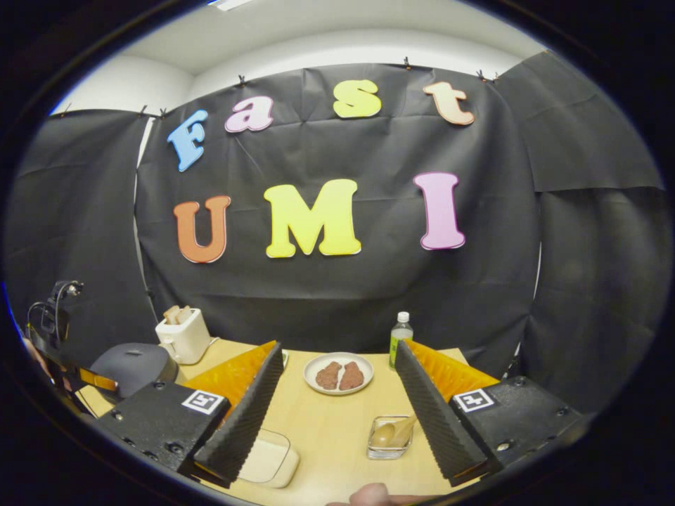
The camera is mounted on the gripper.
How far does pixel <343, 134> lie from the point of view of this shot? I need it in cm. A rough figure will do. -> approx. 76 centimetres
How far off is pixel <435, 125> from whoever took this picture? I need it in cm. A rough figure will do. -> approx. 71 centimetres
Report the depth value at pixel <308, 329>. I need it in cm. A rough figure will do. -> approx. 81 centimetres
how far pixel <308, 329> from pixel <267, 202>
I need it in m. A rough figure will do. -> approx. 0.58 metres
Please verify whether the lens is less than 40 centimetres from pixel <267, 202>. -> no
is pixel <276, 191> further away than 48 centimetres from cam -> yes
